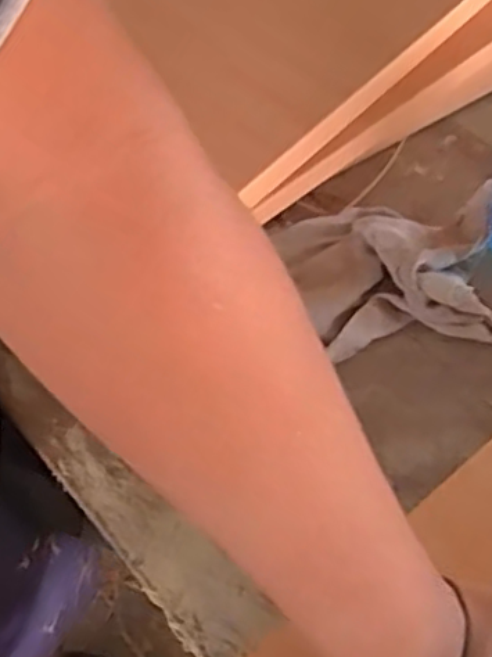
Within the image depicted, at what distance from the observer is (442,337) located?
1.522 ft

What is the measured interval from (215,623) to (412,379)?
0.167m

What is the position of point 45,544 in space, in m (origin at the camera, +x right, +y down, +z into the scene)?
(-0.135, 0.146, 0.570)

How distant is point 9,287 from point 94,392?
0.126ft

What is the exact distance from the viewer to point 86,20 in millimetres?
179

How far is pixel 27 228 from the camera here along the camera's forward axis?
0.185m

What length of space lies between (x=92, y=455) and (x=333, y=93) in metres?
0.231

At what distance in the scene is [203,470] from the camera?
0.234 m

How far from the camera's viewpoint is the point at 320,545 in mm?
255

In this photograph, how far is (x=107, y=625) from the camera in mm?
1140

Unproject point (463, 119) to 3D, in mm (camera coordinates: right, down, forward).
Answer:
(150, -144, 541)

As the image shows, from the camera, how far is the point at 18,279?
197mm

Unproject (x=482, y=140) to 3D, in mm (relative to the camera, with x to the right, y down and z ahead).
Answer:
(161, -128, 533)

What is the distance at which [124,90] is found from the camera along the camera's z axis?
7.06 inches

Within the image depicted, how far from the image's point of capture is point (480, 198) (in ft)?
1.586
